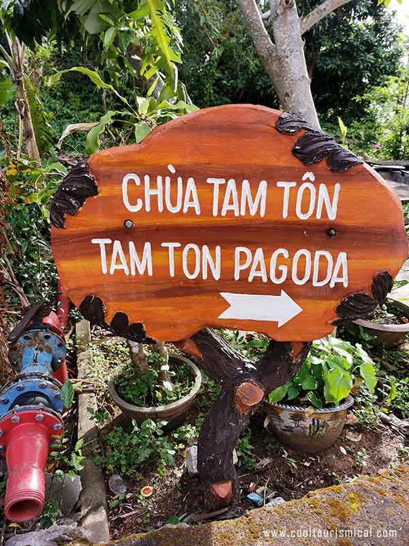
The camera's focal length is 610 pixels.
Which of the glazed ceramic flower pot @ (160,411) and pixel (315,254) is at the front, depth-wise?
I'd say pixel (315,254).
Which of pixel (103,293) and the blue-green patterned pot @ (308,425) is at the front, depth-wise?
I'd say pixel (103,293).
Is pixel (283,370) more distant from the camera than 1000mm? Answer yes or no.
yes
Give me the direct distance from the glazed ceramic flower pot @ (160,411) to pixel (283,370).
Around 74.6cm, point to point.
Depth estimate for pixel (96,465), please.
260.3cm, roughly.
